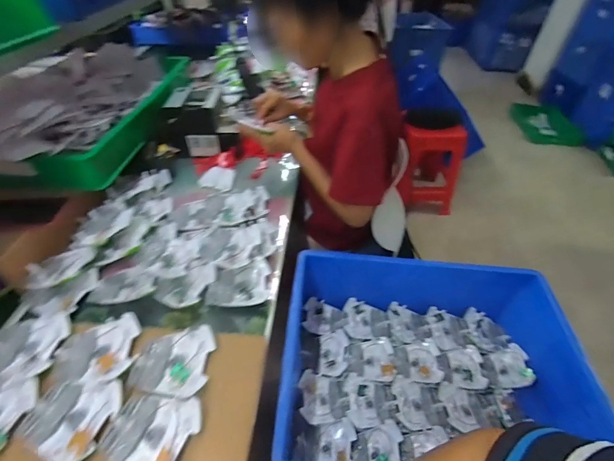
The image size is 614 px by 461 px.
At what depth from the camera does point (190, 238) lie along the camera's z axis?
66.0cm

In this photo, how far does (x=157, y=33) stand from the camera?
1.56 m

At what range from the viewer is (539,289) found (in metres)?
0.66

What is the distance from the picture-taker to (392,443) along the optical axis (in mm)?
597

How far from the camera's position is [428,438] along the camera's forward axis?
614 mm

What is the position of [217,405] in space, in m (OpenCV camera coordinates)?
(-0.124, 0.241, 0.452)

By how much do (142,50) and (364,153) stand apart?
152.4cm

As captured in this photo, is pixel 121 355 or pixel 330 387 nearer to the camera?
pixel 121 355

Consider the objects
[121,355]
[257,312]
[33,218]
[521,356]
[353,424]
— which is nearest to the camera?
[121,355]

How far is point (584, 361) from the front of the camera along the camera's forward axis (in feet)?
1.87

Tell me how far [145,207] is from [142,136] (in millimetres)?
165

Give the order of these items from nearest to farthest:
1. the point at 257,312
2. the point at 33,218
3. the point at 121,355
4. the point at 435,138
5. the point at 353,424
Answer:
the point at 121,355, the point at 257,312, the point at 353,424, the point at 33,218, the point at 435,138

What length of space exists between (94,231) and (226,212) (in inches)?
9.67

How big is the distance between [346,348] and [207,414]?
1.216 feet

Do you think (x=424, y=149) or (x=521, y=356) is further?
(x=424, y=149)

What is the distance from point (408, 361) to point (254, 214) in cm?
47.3

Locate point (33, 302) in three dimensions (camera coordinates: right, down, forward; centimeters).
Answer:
(-46.5, 12.2, 55.8)

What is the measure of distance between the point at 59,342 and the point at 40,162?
32.3 cm

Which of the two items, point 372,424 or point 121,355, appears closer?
point 121,355

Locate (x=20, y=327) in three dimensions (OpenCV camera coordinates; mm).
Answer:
(-456, 154, 522)

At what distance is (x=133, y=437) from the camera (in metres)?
0.41

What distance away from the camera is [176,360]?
1.608ft

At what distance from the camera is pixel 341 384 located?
2.279 ft
